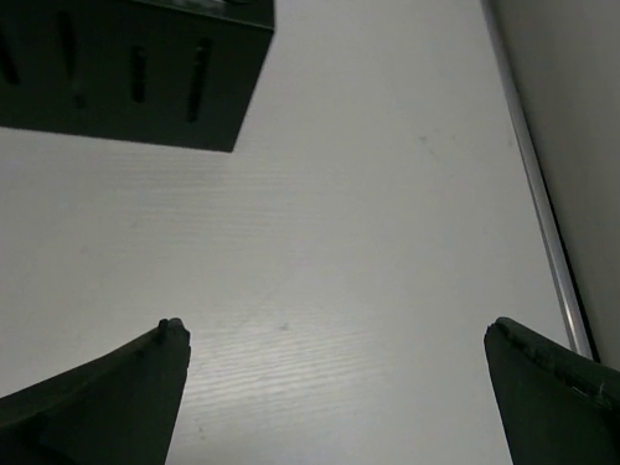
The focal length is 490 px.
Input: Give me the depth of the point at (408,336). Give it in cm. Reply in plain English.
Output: The distance between the lens and the point at (408,336) is 35.2 cm.
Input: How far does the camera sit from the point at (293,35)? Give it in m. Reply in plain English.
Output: The point at (293,35) has a depth from the camera of 0.411 m.
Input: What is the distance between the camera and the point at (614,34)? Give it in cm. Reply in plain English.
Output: The point at (614,34) sits 43.5 cm from the camera.
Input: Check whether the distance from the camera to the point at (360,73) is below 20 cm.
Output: nope
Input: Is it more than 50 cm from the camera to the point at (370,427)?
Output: nope
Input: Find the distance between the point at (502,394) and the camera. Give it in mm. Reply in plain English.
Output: From where the picture was taken, the point at (502,394) is about 128 mm away.
